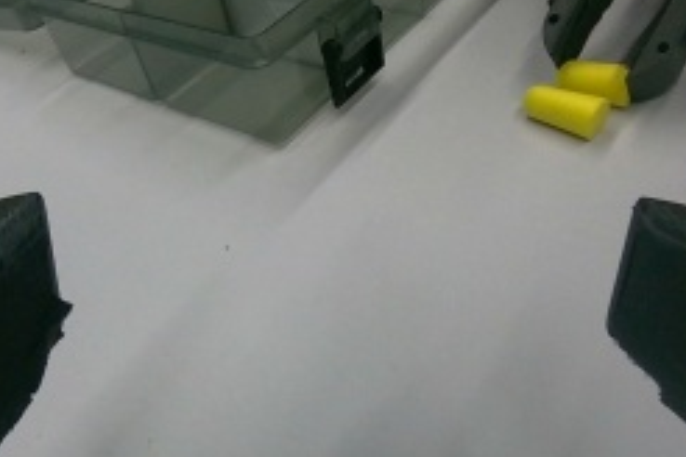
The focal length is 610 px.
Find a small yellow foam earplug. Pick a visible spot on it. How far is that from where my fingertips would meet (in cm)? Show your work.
Where the fingertips would meet: at (347, 280), depth ≈ 11.2 cm
Small yellow foam earplug: at (564, 110), depth ≈ 18.3 cm
Ahead = object depth - fingertip depth = 18.3 - 11.2 = 7.1 cm
Right of the fingertips ≈ 7.3 cm
Down from the fingertips ≈ -4.7 cm
Total distance = √(ahead² + right² + down²) = √(7.1² + 7.3² + (-4.7)²) = 11.2 cm
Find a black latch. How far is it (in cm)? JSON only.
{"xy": [347, 29], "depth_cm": 19.5}
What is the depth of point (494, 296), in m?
0.153
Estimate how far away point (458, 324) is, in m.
0.150
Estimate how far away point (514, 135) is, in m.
0.193
